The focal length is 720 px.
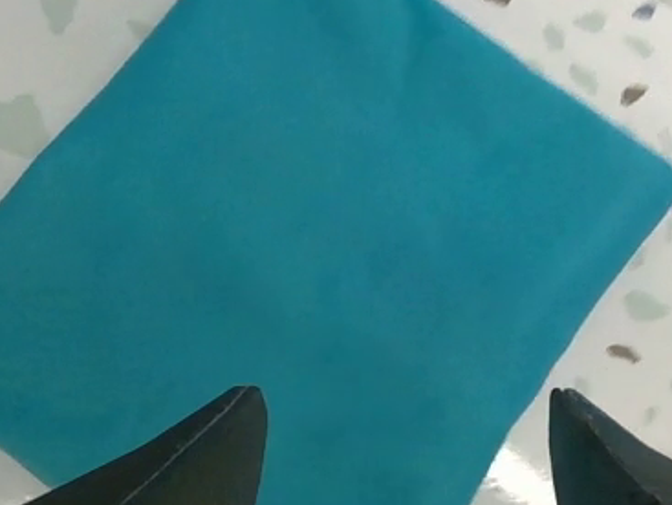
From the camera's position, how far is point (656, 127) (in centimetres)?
30.0

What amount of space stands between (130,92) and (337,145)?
7.6cm

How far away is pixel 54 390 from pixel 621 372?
21.5 cm

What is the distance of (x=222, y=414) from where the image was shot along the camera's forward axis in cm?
12.5

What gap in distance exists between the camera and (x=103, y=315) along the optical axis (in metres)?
0.260

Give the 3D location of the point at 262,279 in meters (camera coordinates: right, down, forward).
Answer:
(-0.025, 0.010, 0.263)

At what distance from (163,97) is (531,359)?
0.164 meters

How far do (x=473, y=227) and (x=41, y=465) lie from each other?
0.173 metres

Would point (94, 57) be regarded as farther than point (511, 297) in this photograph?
Yes

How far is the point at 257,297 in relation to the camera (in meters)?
0.262

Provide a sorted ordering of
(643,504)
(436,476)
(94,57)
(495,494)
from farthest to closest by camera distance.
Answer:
(94,57), (495,494), (436,476), (643,504)

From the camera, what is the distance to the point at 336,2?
0.278 meters

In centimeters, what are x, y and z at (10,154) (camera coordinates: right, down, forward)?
(-11.9, -3.6, 28.5)

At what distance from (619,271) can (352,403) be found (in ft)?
0.371

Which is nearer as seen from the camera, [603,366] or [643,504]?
[643,504]

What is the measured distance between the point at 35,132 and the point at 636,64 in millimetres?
247

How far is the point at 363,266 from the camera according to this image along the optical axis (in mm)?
261

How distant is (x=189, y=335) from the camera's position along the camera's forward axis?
26.1cm

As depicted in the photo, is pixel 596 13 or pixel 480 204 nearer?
pixel 480 204

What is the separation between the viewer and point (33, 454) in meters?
0.258

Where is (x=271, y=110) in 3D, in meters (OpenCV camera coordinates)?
(-0.023, -0.052, 0.273)

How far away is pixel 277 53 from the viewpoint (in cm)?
27.6

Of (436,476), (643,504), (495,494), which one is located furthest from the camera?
(495,494)
